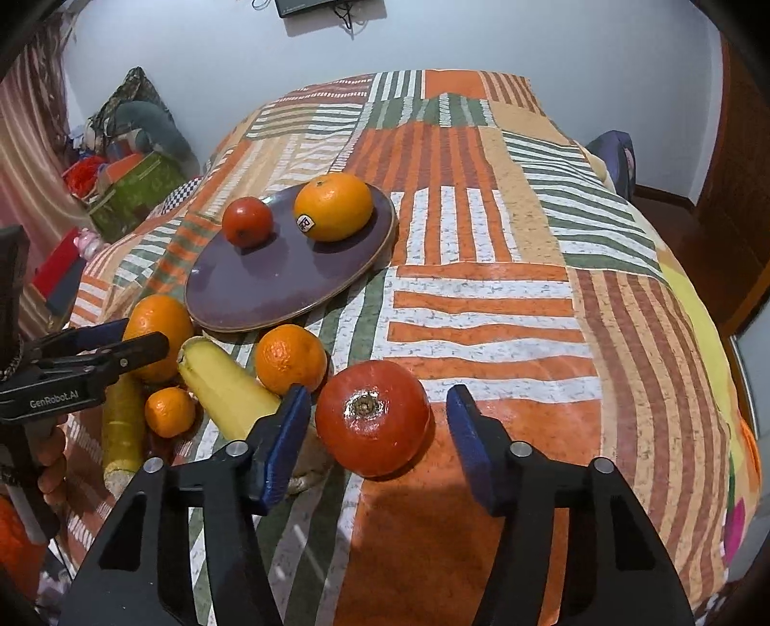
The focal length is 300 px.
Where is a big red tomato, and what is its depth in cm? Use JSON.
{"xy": [373, 424], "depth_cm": 9.9}
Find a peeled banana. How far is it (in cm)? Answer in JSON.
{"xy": [226, 385], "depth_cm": 13.2}
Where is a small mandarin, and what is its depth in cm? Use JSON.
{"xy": [170, 412], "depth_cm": 13.4}
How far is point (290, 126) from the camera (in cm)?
40.5
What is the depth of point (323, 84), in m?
0.479
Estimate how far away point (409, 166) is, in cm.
29.6
